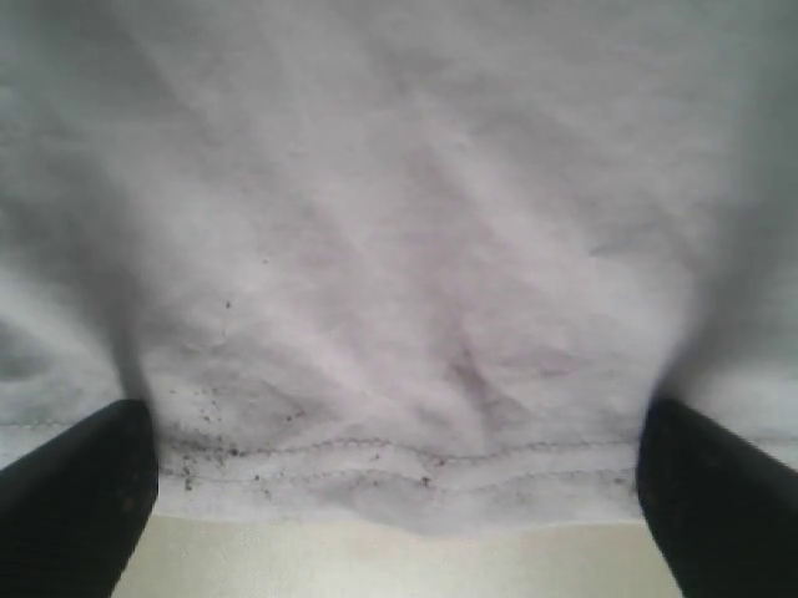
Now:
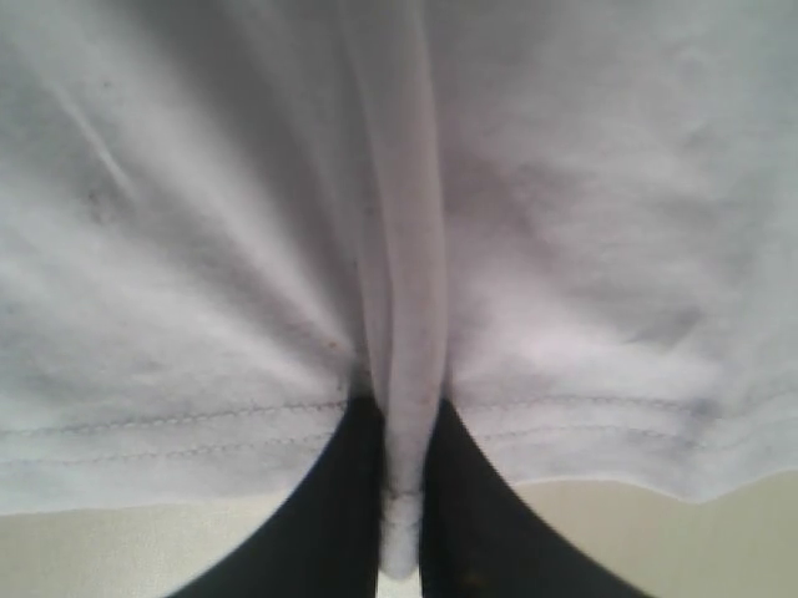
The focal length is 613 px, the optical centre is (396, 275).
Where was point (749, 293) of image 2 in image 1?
out of view
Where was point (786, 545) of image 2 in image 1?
out of view
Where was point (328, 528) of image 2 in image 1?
on the gripper
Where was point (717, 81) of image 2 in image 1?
out of view
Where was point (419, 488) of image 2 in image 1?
on the gripper
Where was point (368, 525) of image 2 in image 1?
on the gripper
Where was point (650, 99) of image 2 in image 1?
out of view
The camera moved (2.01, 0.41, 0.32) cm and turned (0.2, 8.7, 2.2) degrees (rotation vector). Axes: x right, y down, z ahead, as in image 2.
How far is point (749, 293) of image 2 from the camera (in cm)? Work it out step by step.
Same point in image 1: out of view, so can't triangulate
Depth ~ 11.2 cm
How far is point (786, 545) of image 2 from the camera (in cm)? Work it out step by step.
Same point in image 1: out of view, so can't triangulate
Depth ~ 15.5 cm
